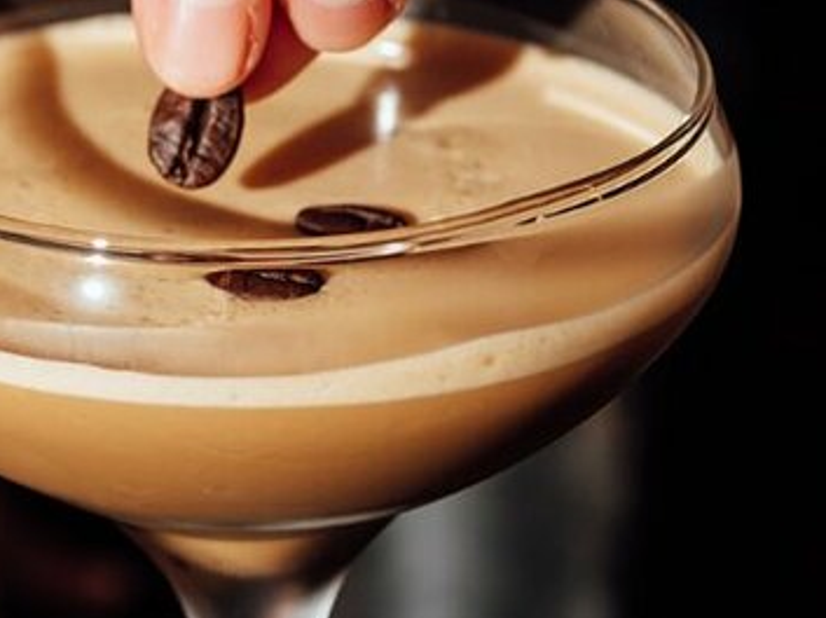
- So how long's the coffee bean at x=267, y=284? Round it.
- 0.01 meters.
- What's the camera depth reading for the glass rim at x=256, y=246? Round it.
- 0.35 meters.
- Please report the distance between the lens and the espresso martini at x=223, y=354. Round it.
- 0.36 meters.
